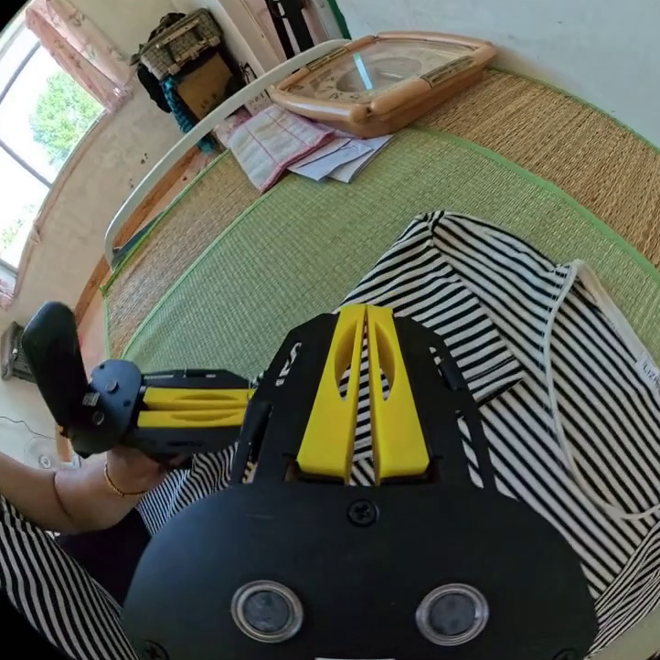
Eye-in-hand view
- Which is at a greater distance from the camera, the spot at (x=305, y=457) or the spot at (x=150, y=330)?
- Between the spot at (x=150, y=330) and the spot at (x=305, y=457), the one that lies farther from the camera is the spot at (x=150, y=330).
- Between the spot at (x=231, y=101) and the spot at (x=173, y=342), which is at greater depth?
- Of the spot at (x=231, y=101) and the spot at (x=173, y=342), the more remote from the camera is the spot at (x=231, y=101).
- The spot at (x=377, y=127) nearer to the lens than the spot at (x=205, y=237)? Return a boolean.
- true
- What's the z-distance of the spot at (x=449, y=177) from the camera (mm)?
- The distance between the lens and the spot at (x=449, y=177) is 249mm.
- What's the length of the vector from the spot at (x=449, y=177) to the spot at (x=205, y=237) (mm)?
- The estimated distance from the spot at (x=205, y=237) to the spot at (x=449, y=177) is 408mm.
